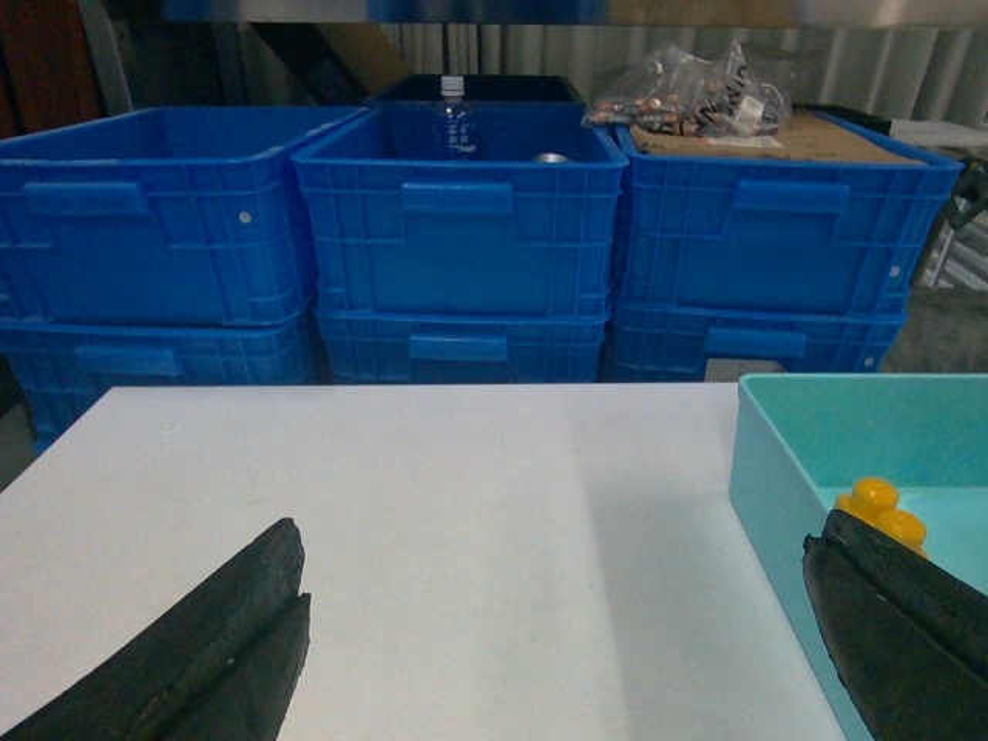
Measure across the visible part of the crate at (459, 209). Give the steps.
Physical size: about 28.9 cm
Edges: (308, 208), (614, 212)
Size in the image = sqrt((614 - 308)^2 + (212 - 208)^2) = 306 px
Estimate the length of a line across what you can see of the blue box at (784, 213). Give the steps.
Physical size: about 30.2 cm
Edges: (626, 208), (931, 219)
Size in the image = sqrt((931 - 626)^2 + (219 - 208)^2) = 305 px
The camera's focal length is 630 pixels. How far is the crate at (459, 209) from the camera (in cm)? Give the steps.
Depth = focal length * physical size / size in the image = 630 * 28.9 / 306 = 59.5 cm
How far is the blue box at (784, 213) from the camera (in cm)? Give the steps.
Depth = focal length * physical size / size in the image = 630 * 30.2 / 305 = 62.4 cm
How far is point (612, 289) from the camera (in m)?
0.685
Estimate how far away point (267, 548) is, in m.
0.090
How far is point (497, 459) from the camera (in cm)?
52.0
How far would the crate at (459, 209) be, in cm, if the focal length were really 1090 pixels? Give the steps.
Depth = focal length * physical size / size in the image = 1090 * 28.9 / 306 = 102.9 cm
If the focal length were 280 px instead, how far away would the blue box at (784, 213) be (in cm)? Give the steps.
Depth = focal length * physical size / size in the image = 280 * 30.2 / 305 = 27.7 cm
